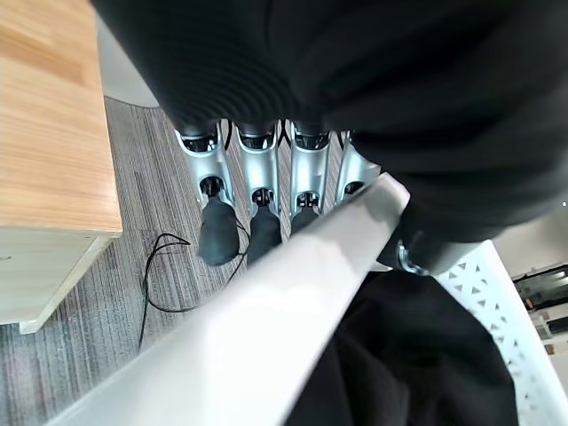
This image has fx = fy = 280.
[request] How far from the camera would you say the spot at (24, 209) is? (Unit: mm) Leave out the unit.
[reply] 293
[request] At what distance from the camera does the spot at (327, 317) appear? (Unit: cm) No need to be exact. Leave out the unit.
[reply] 7
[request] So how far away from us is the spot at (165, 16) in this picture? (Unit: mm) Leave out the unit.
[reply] 50
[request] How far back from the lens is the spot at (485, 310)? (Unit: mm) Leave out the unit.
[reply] 213
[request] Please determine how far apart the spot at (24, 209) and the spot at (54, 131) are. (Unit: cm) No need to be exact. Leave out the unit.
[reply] 11
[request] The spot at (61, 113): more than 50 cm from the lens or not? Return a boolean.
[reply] false
